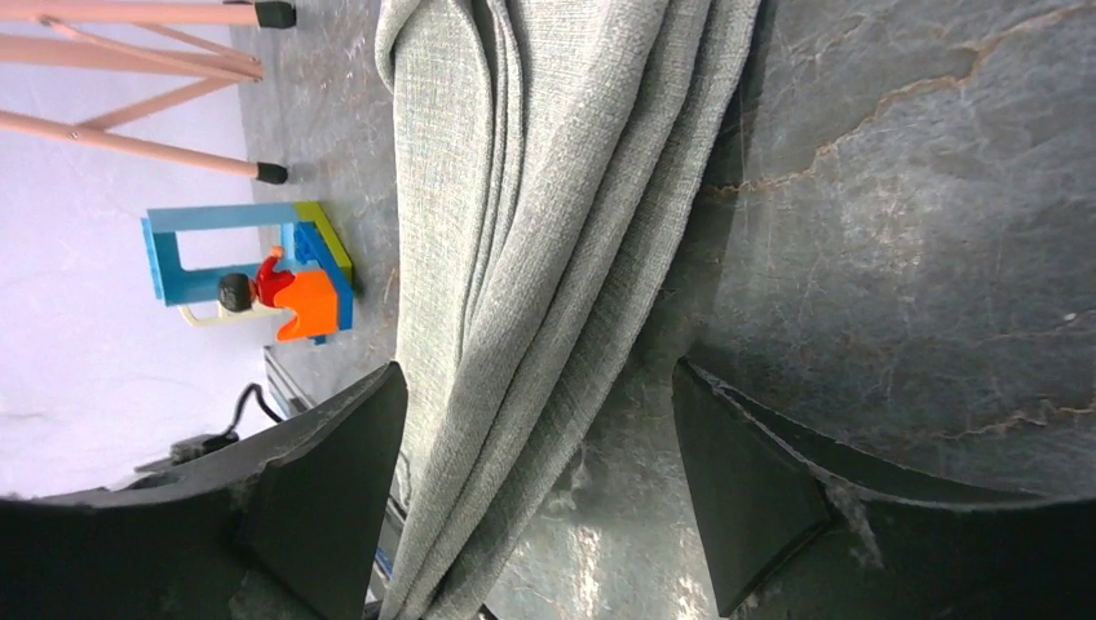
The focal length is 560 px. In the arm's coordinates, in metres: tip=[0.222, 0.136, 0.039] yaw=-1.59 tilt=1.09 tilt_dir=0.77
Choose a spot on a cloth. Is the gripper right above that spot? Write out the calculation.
Cloth: at (580, 155)
Where the gripper would land: (543, 373)
Error right in the picture ≈ 0.013 m
Error up in the picture ≈ 0.056 m
Picture right, in the arm's axes = (cos(yaw), sin(yaw)) = (cos(-1.59), sin(-1.59)) = (-0.019, -1.000)
Picture up, in the arm's axes = (-sin(yaw), cos(yaw)) = (1.000, -0.019)
Move = error right · picture right + error up · picture up = 0.013 · (-0.019, -1.000) + 0.056 · (1.000, -0.019) = (0.056, -0.014) m
Goal = tip + move = (0.222, 0.136) + (0.056, -0.014) = (0.278, 0.122) m
Length of the move = √(0.056² + (-0.014)²) = 0.058 m
Lined up (within 0.02 m)? 0.058 ≥ 0.02, so no
